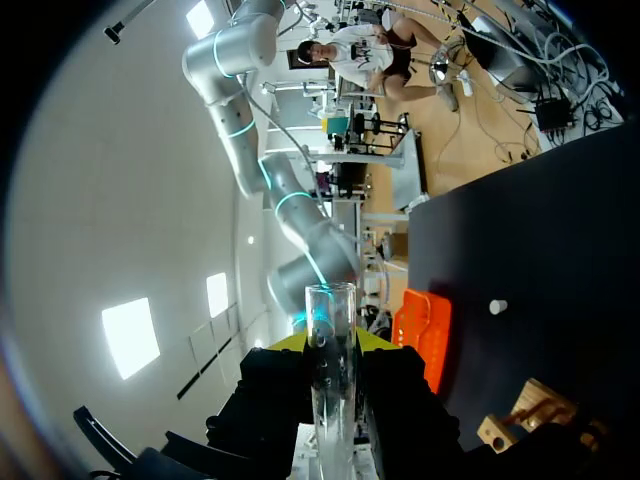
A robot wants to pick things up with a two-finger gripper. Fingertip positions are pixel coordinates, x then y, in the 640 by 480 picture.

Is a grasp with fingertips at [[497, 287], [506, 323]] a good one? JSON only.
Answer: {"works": true}

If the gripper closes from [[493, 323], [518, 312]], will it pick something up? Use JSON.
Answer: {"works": false, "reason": "slips"}

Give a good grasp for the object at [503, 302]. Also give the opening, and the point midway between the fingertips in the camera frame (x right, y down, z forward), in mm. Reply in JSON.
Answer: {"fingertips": [[500, 292], [503, 318]], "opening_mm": 42, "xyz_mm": [266, 85, 243]}

